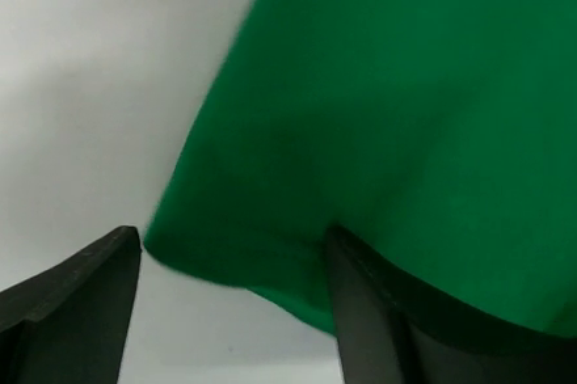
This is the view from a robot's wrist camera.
The depth of the green cloth located at (439, 87) is twelve centimetres.
The left/right gap between the gripper fingers and the green cloth located at (439, 87) measures five centimetres right.
